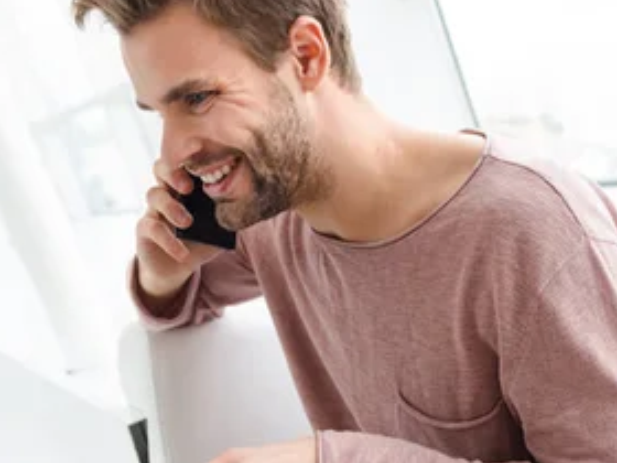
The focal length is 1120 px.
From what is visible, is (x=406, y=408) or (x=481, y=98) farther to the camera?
(x=481, y=98)

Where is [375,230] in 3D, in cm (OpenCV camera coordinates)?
(7, 0, 113)

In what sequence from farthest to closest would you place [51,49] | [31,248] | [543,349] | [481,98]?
[51,49], [31,248], [481,98], [543,349]

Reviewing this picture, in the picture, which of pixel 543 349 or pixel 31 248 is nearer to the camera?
pixel 543 349

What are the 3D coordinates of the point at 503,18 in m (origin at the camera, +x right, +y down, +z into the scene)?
(0.46, -0.50, 2.65)

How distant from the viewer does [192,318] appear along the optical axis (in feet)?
4.72

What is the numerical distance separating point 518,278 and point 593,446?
0.16 m

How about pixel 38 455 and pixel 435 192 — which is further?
pixel 38 455

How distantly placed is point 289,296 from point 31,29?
3.23 m

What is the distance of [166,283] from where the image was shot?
138 cm

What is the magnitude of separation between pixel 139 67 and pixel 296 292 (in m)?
0.31

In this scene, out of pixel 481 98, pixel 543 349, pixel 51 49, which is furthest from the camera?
pixel 51 49

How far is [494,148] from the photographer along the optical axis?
3.59 feet

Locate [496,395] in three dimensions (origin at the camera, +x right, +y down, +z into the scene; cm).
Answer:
(18, 16, 105)

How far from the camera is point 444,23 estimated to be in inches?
108

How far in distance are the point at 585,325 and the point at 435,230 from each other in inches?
7.0

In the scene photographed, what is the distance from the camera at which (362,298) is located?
44.3 inches

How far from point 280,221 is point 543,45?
150 cm

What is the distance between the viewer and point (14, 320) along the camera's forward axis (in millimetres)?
5078

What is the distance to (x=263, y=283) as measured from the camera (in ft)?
4.32

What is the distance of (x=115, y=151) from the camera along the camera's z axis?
13.8ft

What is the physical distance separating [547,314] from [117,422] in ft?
6.24

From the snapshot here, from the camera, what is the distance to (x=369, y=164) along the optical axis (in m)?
1.14
